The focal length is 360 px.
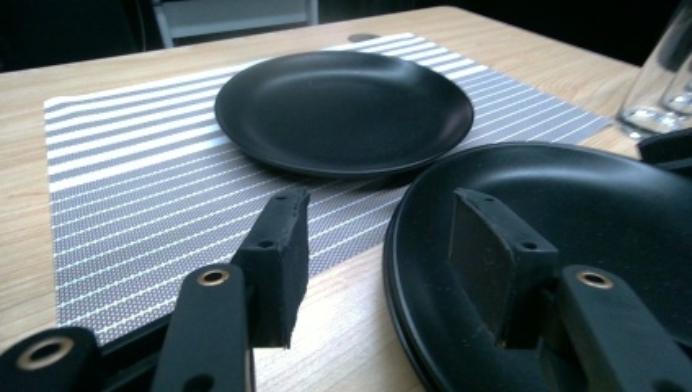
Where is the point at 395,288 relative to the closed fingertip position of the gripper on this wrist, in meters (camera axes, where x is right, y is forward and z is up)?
(0.011, 0.034, -0.031)

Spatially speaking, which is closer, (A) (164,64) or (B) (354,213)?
(B) (354,213)

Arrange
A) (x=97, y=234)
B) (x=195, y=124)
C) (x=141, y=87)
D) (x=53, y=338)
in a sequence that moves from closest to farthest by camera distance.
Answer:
(x=53, y=338) < (x=97, y=234) < (x=195, y=124) < (x=141, y=87)

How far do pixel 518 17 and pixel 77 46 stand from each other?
1.676 m

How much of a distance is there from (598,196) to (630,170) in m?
0.027

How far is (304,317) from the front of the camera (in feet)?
0.579

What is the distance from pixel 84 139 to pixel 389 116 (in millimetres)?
252

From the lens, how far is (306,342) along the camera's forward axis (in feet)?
0.548

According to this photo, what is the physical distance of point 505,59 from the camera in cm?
45.4

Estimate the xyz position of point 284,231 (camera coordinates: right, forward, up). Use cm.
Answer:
(-1.4, 8.0, -0.8)

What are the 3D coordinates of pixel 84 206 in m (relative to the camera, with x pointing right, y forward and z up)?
(-0.170, 0.227, -0.006)

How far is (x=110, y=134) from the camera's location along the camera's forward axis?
290mm

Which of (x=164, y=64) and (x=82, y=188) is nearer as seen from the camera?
(x=82, y=188)

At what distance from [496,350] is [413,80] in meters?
0.269

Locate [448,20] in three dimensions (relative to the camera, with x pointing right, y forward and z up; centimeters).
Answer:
(16.6, 58.1, 29.1)

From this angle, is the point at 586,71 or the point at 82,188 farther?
the point at 586,71

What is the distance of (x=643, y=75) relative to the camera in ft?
1.007

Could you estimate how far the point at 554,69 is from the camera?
0.435 metres

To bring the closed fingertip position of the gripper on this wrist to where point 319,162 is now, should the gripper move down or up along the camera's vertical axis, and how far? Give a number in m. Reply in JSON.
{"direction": "up", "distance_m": 0.032}

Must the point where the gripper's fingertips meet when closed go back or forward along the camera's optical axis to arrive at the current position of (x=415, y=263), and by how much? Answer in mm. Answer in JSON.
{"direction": "forward", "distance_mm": 54}

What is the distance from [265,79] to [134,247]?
0.198 meters

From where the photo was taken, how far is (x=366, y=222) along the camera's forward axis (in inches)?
8.93

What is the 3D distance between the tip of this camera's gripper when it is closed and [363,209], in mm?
121

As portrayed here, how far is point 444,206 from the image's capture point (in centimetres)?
20.3

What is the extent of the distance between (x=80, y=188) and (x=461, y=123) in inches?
11.01

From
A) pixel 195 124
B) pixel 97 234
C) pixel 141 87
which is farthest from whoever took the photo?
pixel 141 87

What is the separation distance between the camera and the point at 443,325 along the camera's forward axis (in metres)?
0.151
